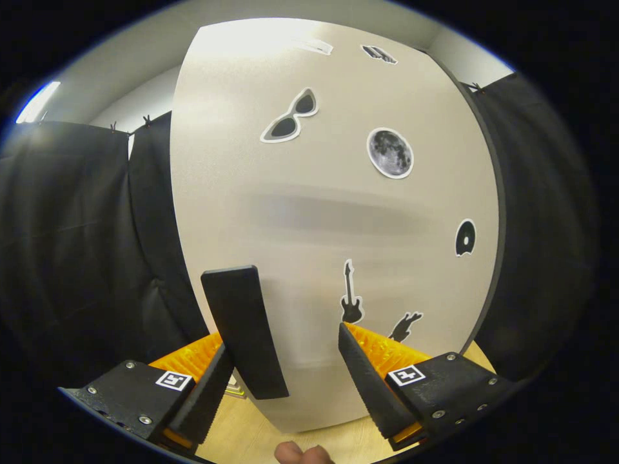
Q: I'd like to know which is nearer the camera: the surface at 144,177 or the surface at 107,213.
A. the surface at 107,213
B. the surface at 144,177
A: A
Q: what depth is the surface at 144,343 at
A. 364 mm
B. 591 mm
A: B
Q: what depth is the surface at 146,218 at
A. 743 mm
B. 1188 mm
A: A
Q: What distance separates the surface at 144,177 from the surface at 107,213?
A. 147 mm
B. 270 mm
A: B
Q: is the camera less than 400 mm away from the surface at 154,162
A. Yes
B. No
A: B
